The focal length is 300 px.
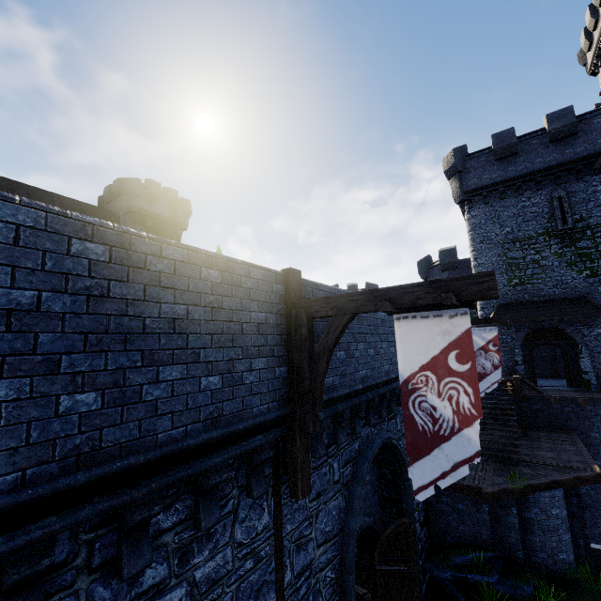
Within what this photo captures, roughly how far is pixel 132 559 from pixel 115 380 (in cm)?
205

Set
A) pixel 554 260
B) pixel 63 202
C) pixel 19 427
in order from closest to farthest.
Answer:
1. pixel 19 427
2. pixel 554 260
3. pixel 63 202

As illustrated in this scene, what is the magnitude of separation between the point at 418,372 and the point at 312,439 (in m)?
3.19

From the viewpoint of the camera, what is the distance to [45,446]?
8.52 feet

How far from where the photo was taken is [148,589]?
3.58 metres

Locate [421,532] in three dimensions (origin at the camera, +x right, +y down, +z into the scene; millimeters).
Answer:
(4781, 9209, 11906)

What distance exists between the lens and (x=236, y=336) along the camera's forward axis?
4.54 meters

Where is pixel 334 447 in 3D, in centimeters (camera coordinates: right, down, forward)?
(85, 364, 745)

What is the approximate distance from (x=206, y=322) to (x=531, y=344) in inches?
913

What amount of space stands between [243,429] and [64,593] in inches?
90.4

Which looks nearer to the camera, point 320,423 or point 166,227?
point 320,423

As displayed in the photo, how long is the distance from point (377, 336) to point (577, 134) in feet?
69.1

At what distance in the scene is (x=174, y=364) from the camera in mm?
3666

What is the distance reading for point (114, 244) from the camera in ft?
10.7

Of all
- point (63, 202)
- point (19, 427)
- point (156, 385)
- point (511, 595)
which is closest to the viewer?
point (19, 427)

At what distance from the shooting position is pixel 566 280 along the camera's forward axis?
18719 mm

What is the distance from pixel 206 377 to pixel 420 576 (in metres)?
12.2

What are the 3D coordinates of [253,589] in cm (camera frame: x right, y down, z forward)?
(-76, 464, 483)

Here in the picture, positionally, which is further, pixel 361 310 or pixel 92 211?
pixel 92 211

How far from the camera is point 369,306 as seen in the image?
4.68 meters

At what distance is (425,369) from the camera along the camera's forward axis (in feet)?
15.1

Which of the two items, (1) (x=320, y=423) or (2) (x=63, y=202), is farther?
(2) (x=63, y=202)

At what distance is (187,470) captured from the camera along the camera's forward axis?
12.2 ft
